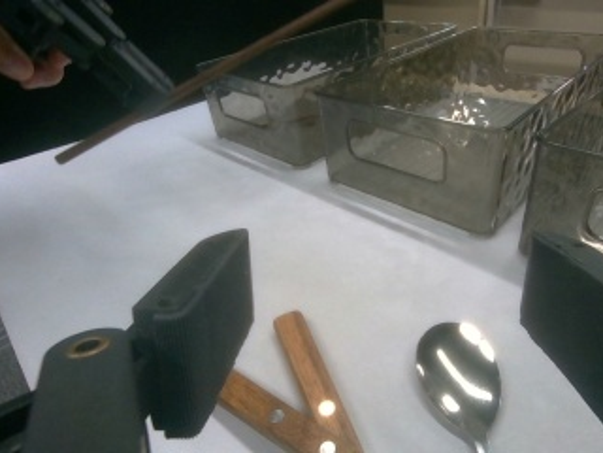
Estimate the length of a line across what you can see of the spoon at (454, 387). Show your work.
Real size: about 3.3 cm
Endpoints: (423, 387), (500, 387)
Apparent size = 500 - 423 = 77 px
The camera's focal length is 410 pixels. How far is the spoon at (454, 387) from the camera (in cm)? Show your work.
Depth = focal length * real size / apparent size = 410 * 3.3 / 77 = 17.6 cm
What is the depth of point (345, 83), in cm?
33.2
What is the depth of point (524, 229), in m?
0.245
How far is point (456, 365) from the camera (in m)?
0.185
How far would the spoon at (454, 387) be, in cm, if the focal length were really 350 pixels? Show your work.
Depth = focal length * real size / apparent size = 350 * 3.3 / 77 = 15.0 cm
